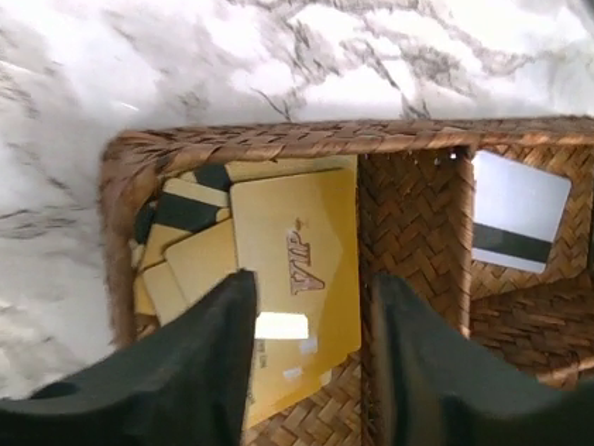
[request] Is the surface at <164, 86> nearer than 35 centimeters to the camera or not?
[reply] yes
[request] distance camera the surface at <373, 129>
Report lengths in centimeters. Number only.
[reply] 18.6
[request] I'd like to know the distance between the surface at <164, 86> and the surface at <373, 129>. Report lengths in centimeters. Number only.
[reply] 8.3
